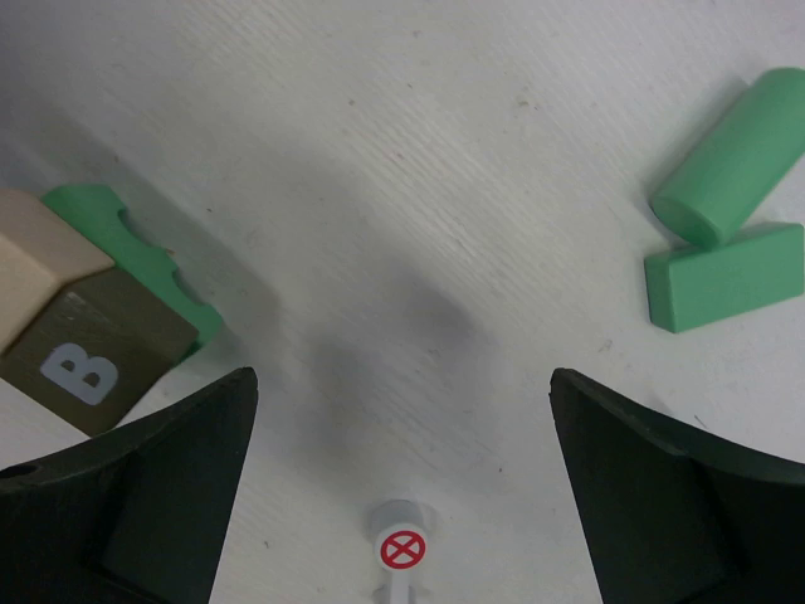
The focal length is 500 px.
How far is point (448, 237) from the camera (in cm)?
18.2
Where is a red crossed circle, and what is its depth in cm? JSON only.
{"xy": [400, 544], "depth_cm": 19.2}
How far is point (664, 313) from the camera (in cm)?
19.2
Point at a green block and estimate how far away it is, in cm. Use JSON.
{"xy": [91, 208], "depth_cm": 13.9}
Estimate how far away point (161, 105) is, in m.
0.159
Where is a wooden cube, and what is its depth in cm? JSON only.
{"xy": [105, 340], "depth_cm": 11.8}
